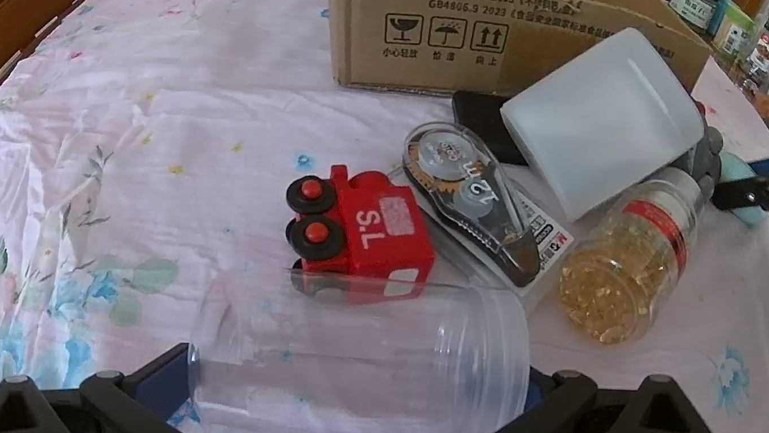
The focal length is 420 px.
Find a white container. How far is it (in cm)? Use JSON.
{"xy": [614, 115], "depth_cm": 15.1}
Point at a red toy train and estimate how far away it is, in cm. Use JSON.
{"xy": [361, 226], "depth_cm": 15.1}
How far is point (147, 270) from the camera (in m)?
0.170
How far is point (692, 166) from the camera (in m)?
0.166
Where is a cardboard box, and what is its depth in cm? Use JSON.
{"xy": [443, 2], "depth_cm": 18.7}
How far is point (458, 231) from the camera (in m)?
0.168
